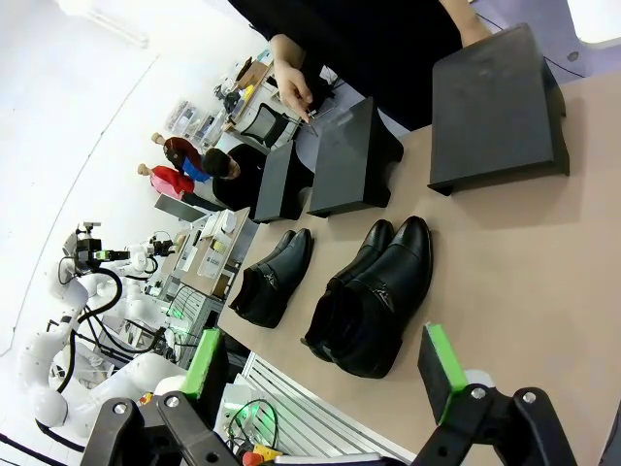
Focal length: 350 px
The z-distance from the camera to the spot at (x=452, y=279) is 19in.
The z-distance from the camera to the spot at (x=533, y=310) is 14in.
The z-distance from the camera to the spot at (x=437, y=94) is 21in.
The z-distance from the camera to the spot at (x=41, y=107) is 144in.
The z-distance from the camera to the spot at (x=503, y=130) is 17in.
The z-distance from the camera to the spot at (x=380, y=380) is 20in.
The spot at (x=272, y=273) is at a depth of 33in.
